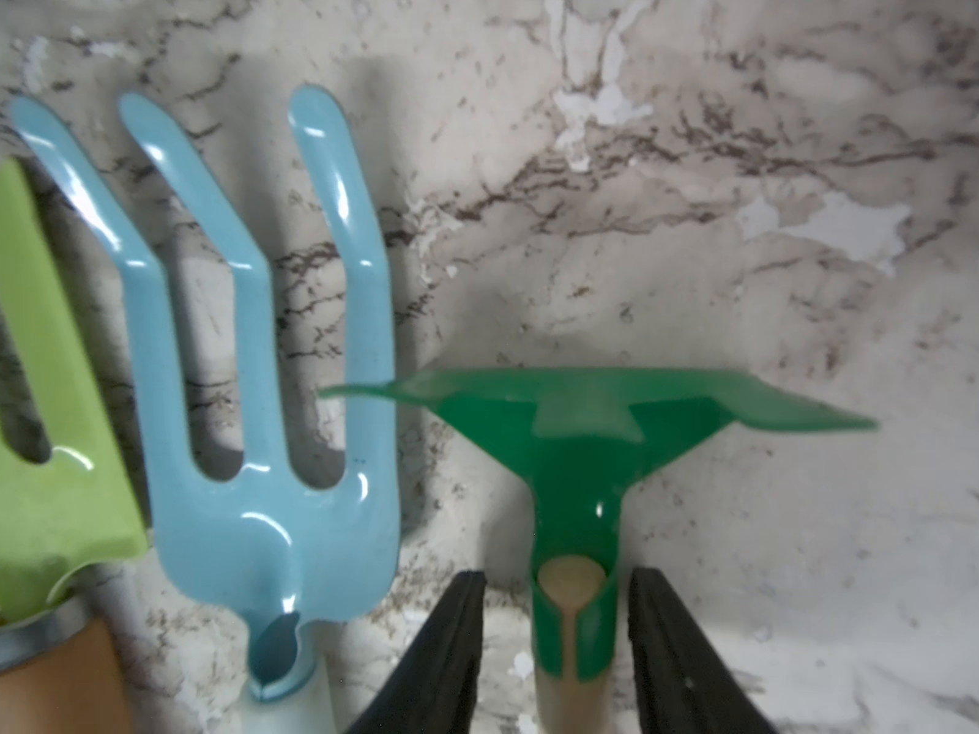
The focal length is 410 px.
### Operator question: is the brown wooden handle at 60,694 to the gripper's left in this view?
Yes.

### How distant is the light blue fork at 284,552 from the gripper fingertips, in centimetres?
The light blue fork at 284,552 is 6.3cm away.

